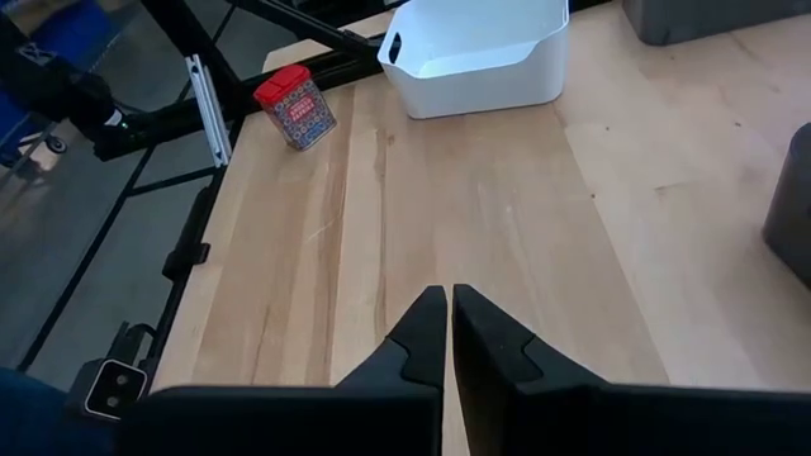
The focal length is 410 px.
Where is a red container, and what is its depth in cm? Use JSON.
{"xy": [288, 95], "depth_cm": 47.9}
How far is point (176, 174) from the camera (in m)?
2.28
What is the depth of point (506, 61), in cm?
50.4
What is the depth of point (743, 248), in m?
0.28
